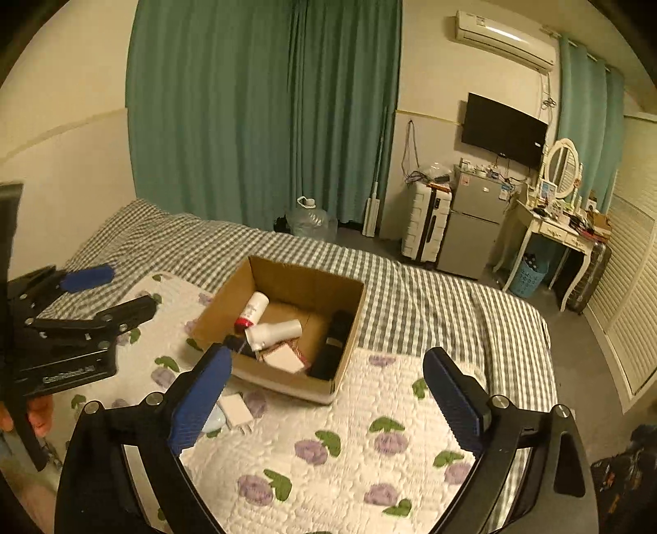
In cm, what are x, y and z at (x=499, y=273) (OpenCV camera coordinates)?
(152.7, -2.1, 189.5)

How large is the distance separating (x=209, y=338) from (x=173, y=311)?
152 mm

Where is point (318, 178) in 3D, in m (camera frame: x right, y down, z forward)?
(-0.091, -0.920, 2.293)

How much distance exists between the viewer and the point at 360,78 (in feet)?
5.426

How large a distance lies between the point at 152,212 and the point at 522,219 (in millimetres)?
2308

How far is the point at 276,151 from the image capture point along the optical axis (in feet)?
6.400

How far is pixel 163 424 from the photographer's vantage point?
5.7cm

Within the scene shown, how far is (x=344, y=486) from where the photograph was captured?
25.1 centimetres

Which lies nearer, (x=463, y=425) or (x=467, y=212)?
(x=463, y=425)

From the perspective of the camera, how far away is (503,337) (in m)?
0.437

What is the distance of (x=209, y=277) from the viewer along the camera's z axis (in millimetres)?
536

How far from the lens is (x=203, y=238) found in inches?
25.51

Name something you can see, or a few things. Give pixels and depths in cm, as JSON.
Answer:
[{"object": "red-capped white bottle", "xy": [251, 310], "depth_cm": 45.0}, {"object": "white adapter", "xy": [234, 409], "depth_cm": 33.1}, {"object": "white charger", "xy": [283, 360], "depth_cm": 38.3}, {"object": "pale blue case", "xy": [214, 422], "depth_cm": 28.7}, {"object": "floral quilt", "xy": [329, 452], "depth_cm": 29.8}, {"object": "open cardboard box", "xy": [345, 361], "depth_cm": 33.7}]

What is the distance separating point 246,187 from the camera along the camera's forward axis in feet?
5.629

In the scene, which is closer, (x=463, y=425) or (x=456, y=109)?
(x=463, y=425)

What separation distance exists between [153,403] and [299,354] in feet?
1.195

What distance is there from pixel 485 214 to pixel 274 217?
1.752m

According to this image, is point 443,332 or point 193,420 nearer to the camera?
point 193,420
